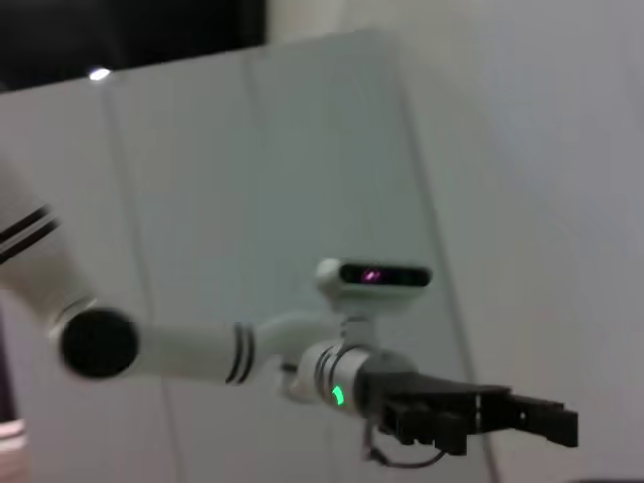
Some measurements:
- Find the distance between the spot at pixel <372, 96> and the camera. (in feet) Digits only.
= 4.6
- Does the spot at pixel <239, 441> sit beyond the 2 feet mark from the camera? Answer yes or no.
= yes
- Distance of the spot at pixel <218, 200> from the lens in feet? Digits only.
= 4.6
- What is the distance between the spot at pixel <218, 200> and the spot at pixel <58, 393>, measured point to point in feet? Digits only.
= 1.8
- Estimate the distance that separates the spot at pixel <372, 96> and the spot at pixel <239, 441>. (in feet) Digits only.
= 2.8
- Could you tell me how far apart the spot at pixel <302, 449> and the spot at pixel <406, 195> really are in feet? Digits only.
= 2.0
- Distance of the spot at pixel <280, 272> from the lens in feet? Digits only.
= 4.6
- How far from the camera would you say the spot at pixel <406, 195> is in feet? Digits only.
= 4.6
